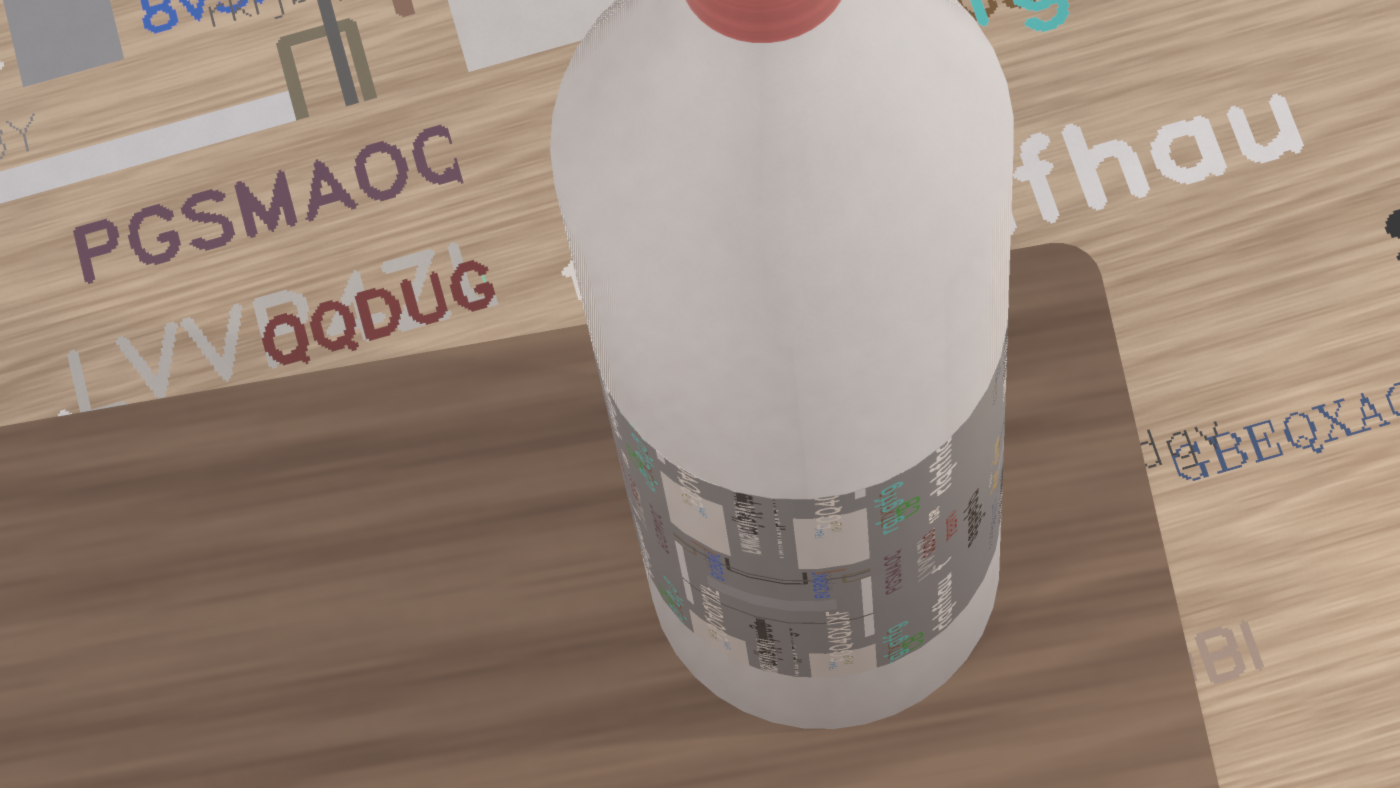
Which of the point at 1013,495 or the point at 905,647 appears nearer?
the point at 905,647

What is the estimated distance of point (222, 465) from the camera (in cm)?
89.2

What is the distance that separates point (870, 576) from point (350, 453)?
0.185 meters

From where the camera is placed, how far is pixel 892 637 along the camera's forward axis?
80.1cm

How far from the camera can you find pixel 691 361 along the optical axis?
657 mm

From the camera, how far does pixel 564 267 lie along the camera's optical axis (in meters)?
0.908

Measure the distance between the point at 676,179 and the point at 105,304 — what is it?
0.327 m

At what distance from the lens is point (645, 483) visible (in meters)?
0.749

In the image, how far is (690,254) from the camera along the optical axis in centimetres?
63.2

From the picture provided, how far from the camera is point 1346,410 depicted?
2.880 ft

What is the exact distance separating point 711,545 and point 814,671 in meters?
0.074

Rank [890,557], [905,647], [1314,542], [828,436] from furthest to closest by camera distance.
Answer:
1. [1314,542]
2. [905,647]
3. [890,557]
4. [828,436]

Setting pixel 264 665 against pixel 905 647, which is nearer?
pixel 905 647

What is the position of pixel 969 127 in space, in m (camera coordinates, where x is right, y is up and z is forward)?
(0.050, 0.049, 0.639)

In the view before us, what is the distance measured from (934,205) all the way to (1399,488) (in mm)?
276

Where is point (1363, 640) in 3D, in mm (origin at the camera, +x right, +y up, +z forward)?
(163, -61, 854)

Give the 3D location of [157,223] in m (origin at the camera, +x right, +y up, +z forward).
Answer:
(-0.144, 0.045, 0.922)

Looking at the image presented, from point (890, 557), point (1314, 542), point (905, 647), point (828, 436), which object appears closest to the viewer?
point (828, 436)

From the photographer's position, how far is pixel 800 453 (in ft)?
2.259

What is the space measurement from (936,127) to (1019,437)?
0.855 feet

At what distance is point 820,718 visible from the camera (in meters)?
0.846

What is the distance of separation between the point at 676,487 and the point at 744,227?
0.383ft

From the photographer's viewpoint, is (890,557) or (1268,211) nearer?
(890,557)
